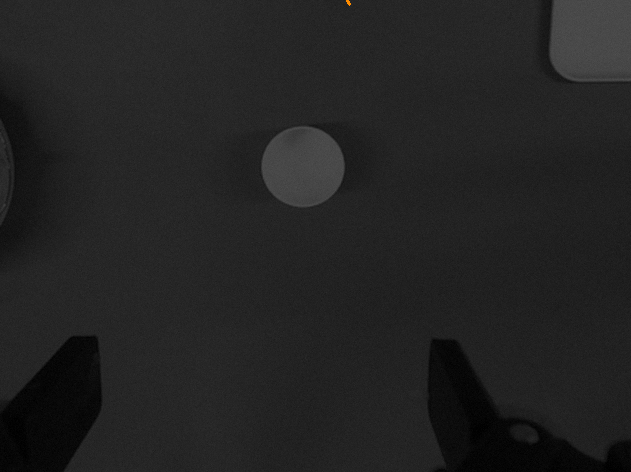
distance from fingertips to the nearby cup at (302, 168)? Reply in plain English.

Looks like 14.1 inches.

